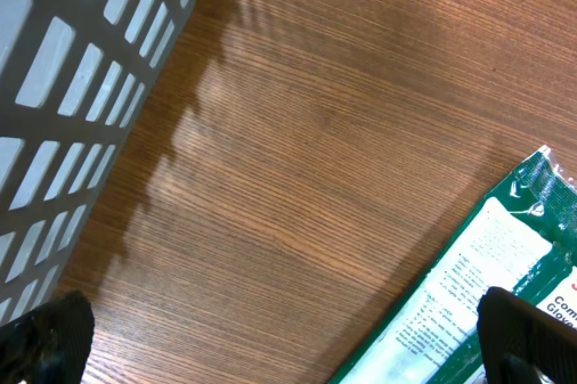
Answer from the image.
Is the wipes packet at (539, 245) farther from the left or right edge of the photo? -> left
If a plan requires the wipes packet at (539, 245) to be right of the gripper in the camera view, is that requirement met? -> yes
